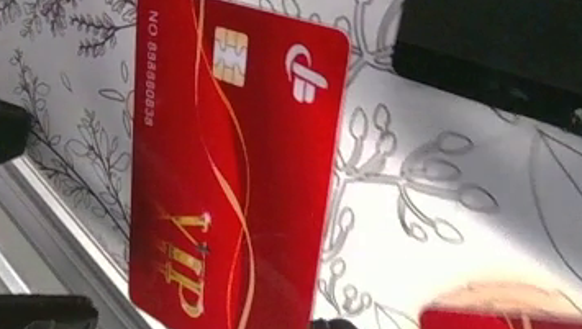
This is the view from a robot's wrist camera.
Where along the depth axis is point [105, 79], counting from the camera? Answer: Looks like 16.6 cm.
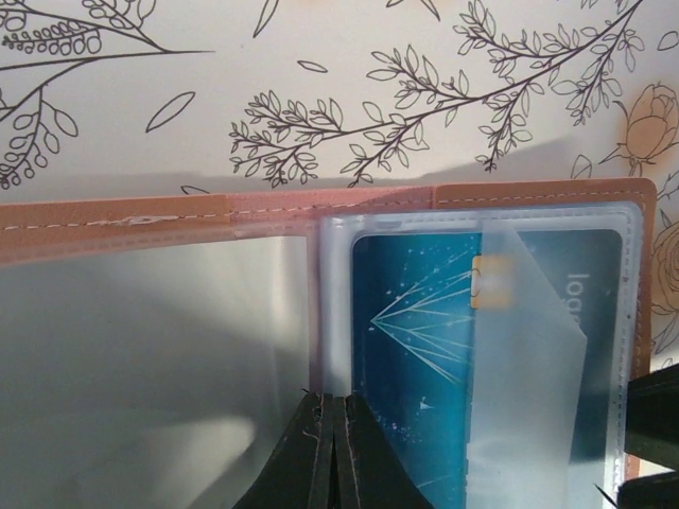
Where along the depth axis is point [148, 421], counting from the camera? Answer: Looks like 8.6 cm.
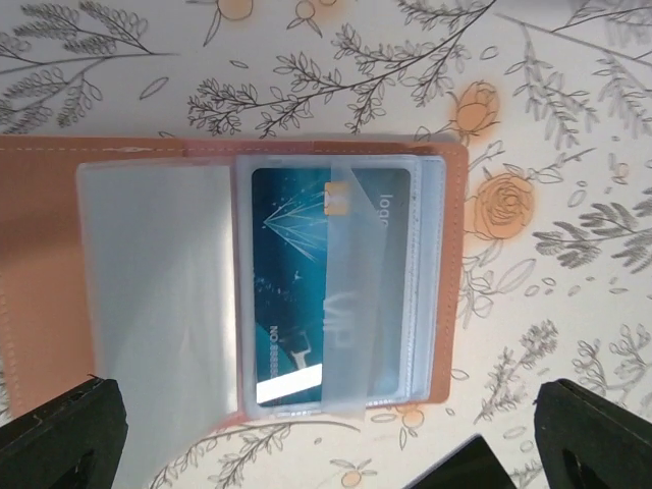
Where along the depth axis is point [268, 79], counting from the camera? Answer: Looks like 14.6 cm.
